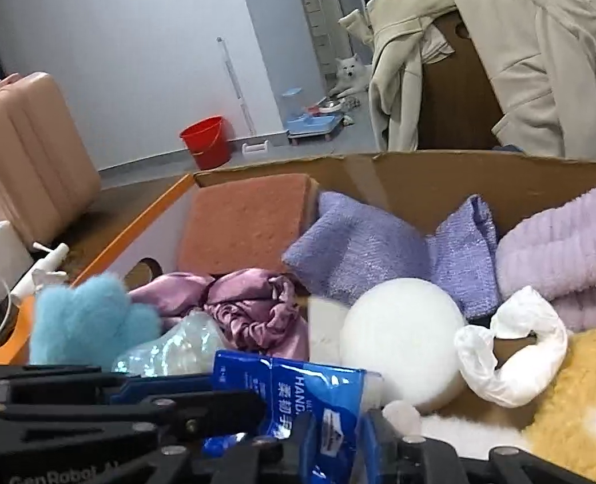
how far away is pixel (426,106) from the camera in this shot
33.9 inches

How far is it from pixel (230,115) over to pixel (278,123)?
13.9 inches

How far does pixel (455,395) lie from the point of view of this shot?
6.0 inches

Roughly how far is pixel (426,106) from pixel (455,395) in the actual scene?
32.4 inches

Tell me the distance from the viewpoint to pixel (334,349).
7.6 inches

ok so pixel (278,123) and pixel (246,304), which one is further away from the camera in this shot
pixel (278,123)

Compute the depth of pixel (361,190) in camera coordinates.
11.4 inches

